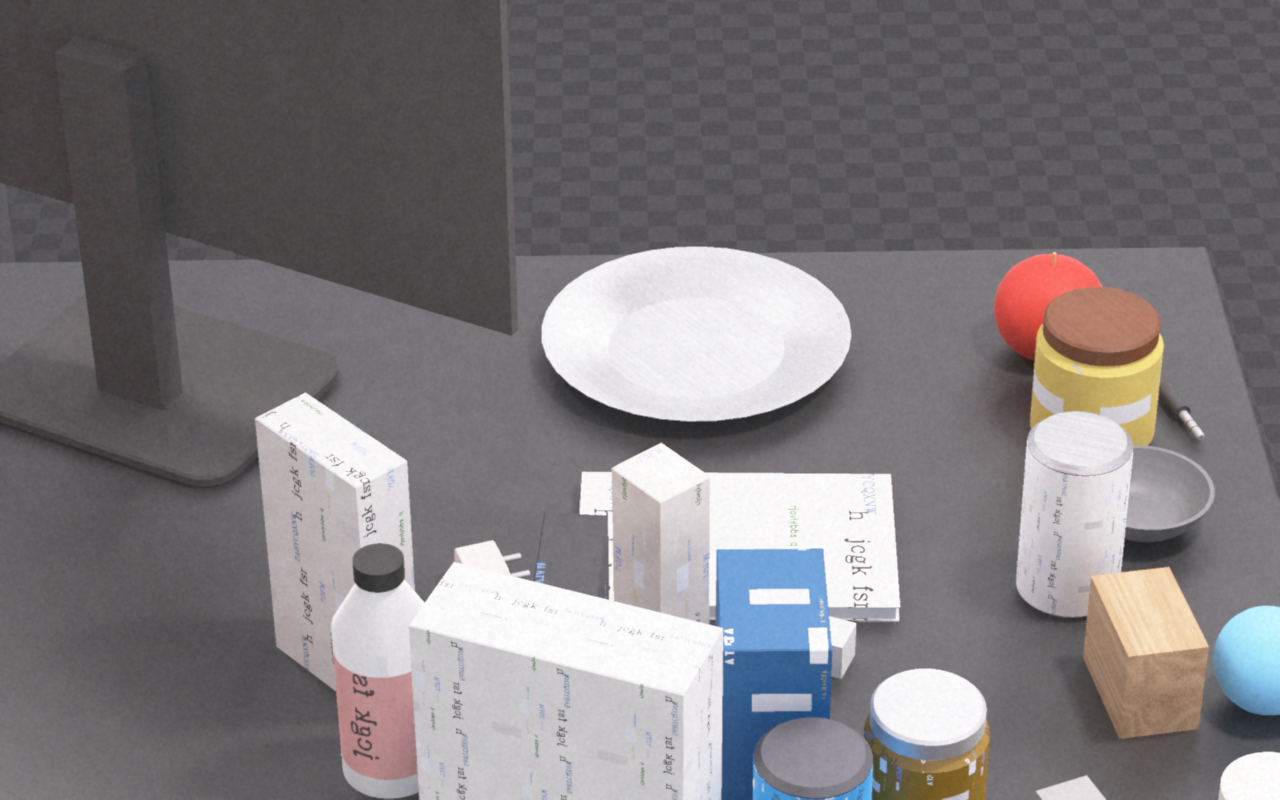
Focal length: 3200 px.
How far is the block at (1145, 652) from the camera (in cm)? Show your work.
Real size ≈ 10.1 cm
Edge pixels: (1135, 571), (1156, 733)
Apparent size = sqrt((1156 - 1135)^2 + (733 - 571)^2) = 163 px
Distance from the camera = focal length * real size / apparent size = 3200 * 10.1 / 163 = 198.3 cm
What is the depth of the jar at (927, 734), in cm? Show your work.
Real size ≈ 7.1 cm
Edge pixels: (864, 734), (989, 734)
Apparent size = 989 - 864 = 125 px
Distance from the camera = focal length * real size / apparent size = 3200 * 7.1 / 125 = 181.8 cm
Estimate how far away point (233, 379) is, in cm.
225.8
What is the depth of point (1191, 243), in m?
4.10
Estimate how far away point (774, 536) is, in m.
2.10
